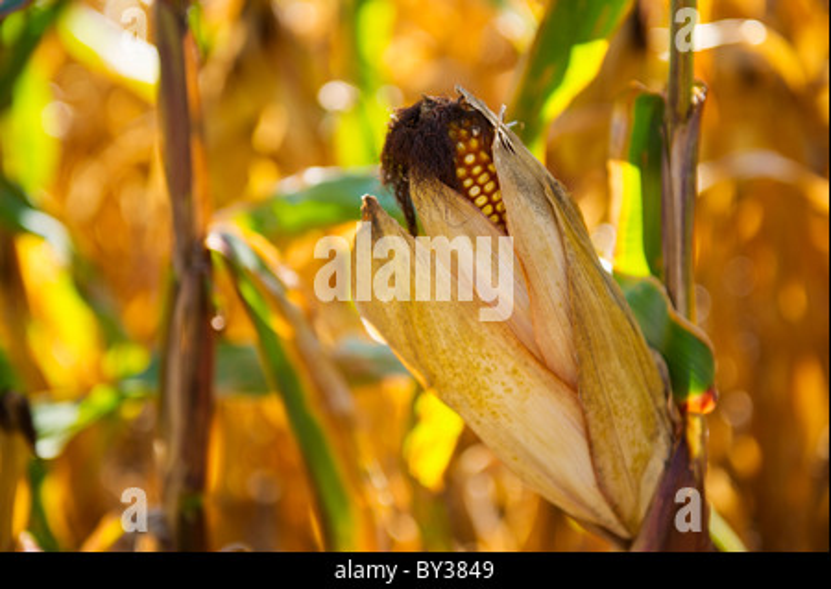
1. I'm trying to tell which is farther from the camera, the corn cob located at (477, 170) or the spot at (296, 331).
the spot at (296, 331)
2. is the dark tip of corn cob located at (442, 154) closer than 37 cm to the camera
no
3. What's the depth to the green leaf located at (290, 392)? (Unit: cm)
64 cm
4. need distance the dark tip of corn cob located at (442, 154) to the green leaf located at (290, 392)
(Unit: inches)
8 in
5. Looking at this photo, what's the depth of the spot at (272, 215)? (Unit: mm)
713 mm
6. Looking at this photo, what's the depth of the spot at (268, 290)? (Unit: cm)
61 cm
